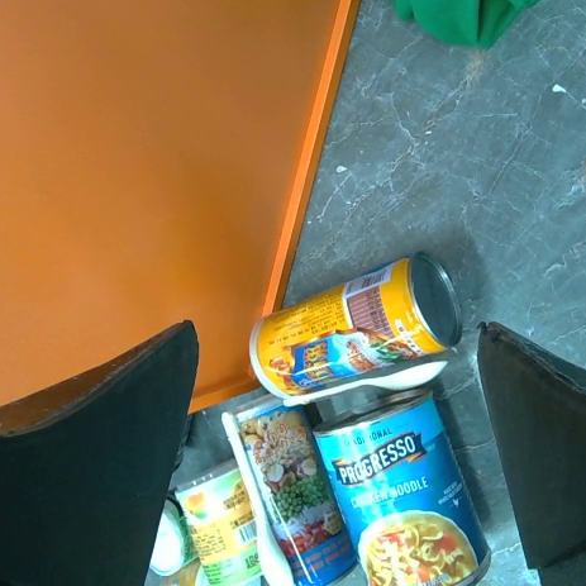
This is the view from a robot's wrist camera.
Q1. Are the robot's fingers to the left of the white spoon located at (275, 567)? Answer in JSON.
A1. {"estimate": false}

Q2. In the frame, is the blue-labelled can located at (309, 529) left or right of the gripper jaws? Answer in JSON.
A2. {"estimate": "left"}

